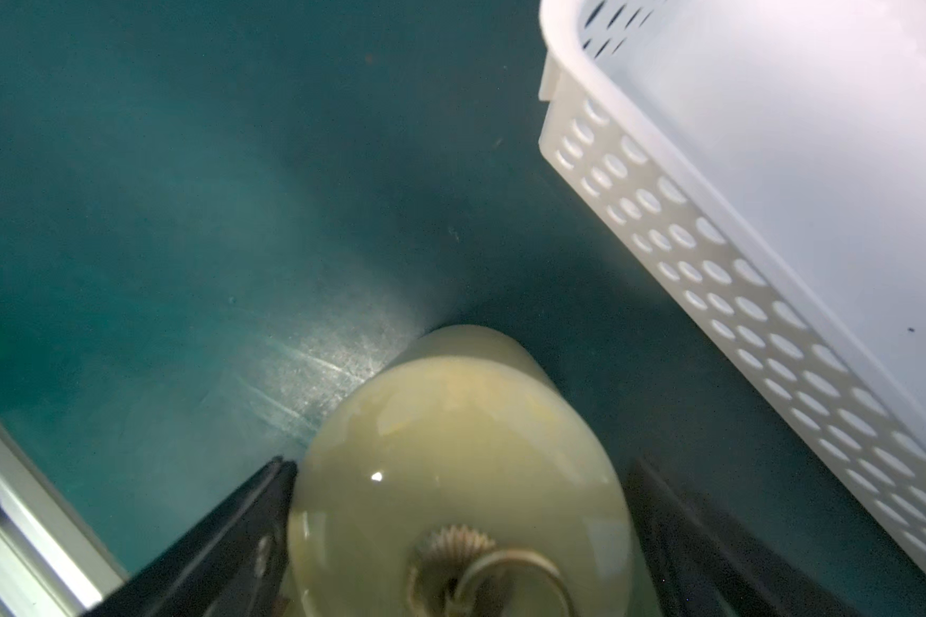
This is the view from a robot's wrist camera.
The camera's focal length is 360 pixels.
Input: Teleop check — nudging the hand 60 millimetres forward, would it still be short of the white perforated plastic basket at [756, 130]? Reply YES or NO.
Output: YES
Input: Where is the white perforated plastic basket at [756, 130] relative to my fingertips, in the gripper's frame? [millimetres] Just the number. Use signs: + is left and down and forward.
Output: -134, -74, 112
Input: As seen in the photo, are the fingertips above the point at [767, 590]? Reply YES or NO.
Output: YES
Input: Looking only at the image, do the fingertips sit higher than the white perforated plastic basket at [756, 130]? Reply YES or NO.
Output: NO
